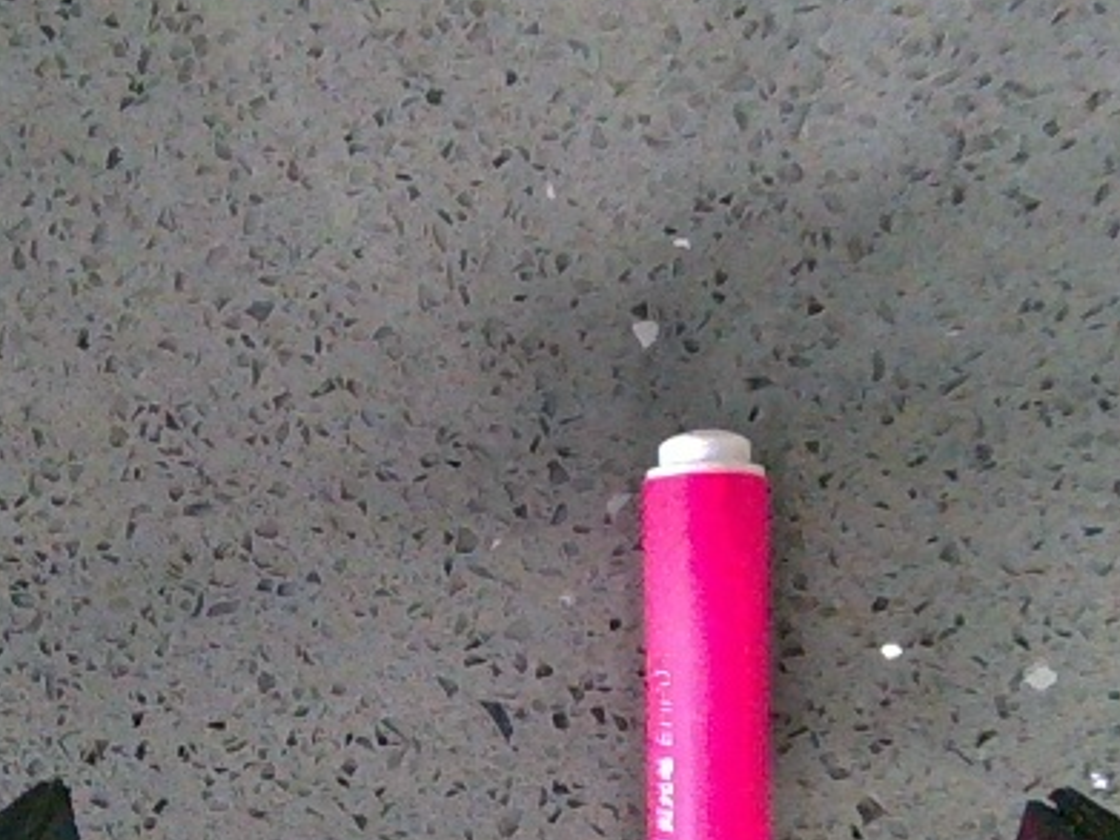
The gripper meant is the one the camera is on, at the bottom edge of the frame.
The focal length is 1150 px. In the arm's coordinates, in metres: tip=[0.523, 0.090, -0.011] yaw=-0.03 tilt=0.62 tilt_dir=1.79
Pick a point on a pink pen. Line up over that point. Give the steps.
Pink pen: pixel (703, 491)
Where the gripper would land: (562, 762)
Gap right in the picture ≈ 0.018 m
Gap up in the picture ≈ 0.035 m
Picture right, in the arm's axes = (cos(yaw), sin(yaw)) = (cos(-0.03), sin(-0.03)) = (1.000, -0.030)
Picture up, in the arm's axes = (-sin(yaw), cos(yaw)) = (0.030, 1.000)
Move = gap right × picture right + gap up × picture up = 0.018 × (1.000, -0.030) + 0.035 × (0.030, 1.000) = (0.019, 0.034) m
New position = tip + move = (0.523, 0.090) + (0.019, 0.034) = (0.542, 0.124) m
Length of the move = √(0.019² + 0.034²) = 0.039 m
Already lined up (within 0.02 m)? 0.039 ≥ 0.02, so no
